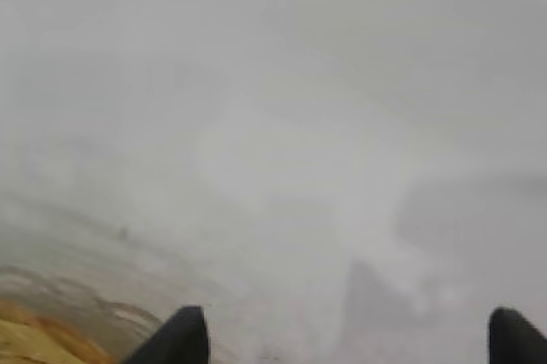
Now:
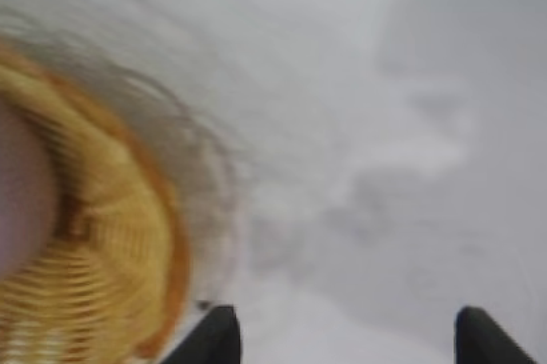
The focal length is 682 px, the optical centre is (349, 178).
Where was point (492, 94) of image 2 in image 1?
[443, 266]
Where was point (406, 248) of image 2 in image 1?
out of view
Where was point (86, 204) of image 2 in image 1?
out of view
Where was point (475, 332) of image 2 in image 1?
on the gripper
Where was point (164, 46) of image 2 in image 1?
[146, 275]
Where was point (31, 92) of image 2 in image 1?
[26, 338]
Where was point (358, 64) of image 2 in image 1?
[319, 261]
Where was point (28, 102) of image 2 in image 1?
[24, 348]
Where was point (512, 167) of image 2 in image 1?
[476, 331]
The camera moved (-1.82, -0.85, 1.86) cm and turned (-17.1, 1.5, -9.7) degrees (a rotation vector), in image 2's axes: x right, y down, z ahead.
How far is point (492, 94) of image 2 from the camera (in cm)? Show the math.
Match in image 1: (443, 266)
Lens distortion: small
With the camera's turn undone = (443, 266) rotated by (17.1, -1.5, 9.7) degrees = (426, 75)
Parallax in x = 426 - 492 = -66 px
Pixels from centre = 426 - 349 = 77 px
Depth = (focal length * move right - pixels from centre * move ahead) / parallax = (682 * (-1.82) - 77 * 1.86) / (-66) = (-1241.24 - 143.22) / (-66) = -1384.46 / (-66) = 21.0 cm
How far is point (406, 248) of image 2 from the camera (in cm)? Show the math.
Match in image 1: out of view, so can't triangulate
Depth by eye ≈ 21.8 cm
